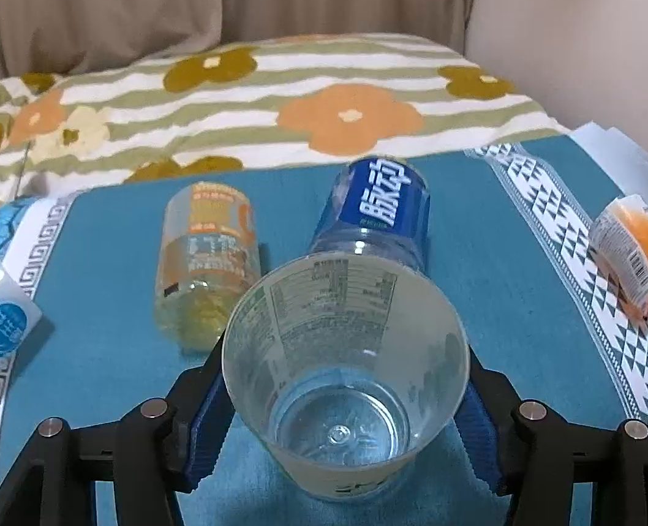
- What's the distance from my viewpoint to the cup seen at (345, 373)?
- About 0.145 m.
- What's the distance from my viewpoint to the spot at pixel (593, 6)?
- About 0.586 m.
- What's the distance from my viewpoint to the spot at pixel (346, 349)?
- About 0.140 m.
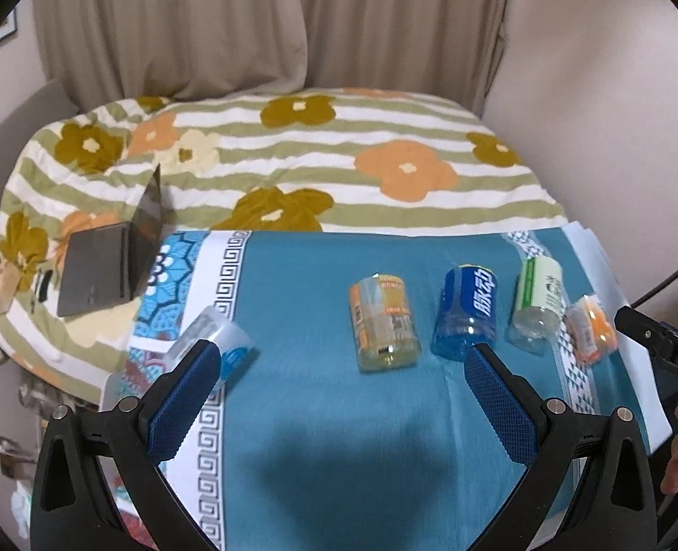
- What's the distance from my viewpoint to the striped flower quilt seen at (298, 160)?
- About 0.751 m.
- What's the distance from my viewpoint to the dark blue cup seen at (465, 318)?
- About 0.250 m.
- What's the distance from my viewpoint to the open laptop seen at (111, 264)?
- About 0.546 m.
